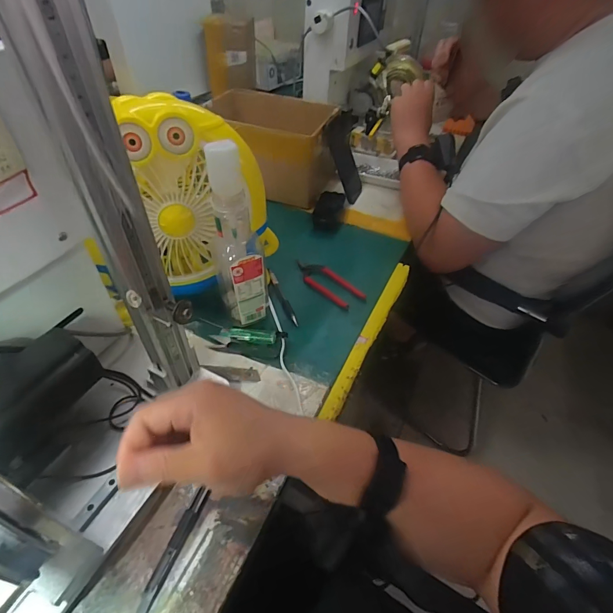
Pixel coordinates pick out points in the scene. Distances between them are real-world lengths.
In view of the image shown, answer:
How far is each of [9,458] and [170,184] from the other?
34.6cm

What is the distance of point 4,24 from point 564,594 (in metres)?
0.460

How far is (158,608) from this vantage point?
1.010ft

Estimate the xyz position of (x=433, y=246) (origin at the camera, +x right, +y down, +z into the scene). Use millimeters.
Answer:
(224, -106, 643)

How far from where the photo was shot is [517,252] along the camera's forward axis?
68.7 cm

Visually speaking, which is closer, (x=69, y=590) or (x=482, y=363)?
(x=69, y=590)

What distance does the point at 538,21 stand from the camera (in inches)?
23.54

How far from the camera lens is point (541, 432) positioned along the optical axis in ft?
3.998

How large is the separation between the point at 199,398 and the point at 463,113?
116.9 centimetres

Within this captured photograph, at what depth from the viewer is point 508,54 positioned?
66.5cm

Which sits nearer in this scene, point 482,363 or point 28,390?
point 28,390

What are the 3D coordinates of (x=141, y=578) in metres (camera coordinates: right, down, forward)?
(-0.145, 0.240, 0.322)

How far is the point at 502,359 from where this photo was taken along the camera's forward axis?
0.839 m

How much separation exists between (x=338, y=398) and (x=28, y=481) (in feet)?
1.057

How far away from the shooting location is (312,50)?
0.794 m

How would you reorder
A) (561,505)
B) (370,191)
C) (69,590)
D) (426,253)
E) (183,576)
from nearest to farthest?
(69,590), (183,576), (426,253), (370,191), (561,505)

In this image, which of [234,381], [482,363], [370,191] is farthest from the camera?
[482,363]

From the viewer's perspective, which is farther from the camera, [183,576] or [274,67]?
[274,67]

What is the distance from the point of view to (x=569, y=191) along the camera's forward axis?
55.5 cm

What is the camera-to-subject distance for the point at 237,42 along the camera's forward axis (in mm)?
1110

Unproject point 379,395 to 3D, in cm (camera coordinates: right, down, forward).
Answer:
(25.0, 30.3, 124.4)

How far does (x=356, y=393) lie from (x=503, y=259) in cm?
71.2

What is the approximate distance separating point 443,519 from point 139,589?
266mm
